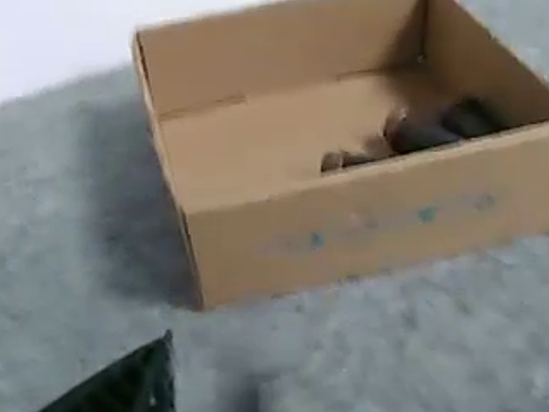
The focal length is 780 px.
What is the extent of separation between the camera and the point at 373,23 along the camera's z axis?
407 millimetres

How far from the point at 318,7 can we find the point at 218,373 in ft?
0.675

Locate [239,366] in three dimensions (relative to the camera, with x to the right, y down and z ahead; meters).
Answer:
(-0.012, 0.056, 0.269)

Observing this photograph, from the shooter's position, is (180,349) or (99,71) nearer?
(180,349)

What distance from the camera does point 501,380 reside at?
0.845 ft

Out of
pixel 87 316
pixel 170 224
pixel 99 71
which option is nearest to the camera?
pixel 87 316

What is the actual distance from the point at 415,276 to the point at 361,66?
0.515 feet

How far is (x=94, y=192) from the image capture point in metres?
0.359

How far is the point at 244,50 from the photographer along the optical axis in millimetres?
396

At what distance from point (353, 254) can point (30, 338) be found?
126mm

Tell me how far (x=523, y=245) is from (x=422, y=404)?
0.288ft

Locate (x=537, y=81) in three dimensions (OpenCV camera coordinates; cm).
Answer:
(10.3, -4.9, 31.8)

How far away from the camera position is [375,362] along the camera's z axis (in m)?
0.266

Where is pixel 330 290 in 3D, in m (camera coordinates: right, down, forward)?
(0.021, 0.032, 0.296)

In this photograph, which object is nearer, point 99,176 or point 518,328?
point 518,328

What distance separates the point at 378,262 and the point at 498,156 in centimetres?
5.7

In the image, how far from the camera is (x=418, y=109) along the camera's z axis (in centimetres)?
39.0

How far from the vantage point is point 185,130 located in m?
0.395

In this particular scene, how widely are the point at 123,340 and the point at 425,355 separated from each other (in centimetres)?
10.8

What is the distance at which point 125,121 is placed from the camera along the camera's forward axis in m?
0.408

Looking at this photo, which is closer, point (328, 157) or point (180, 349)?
point (180, 349)

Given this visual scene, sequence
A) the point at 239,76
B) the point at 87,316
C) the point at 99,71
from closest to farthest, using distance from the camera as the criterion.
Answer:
the point at 87,316 → the point at 239,76 → the point at 99,71

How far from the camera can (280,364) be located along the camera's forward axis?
269mm
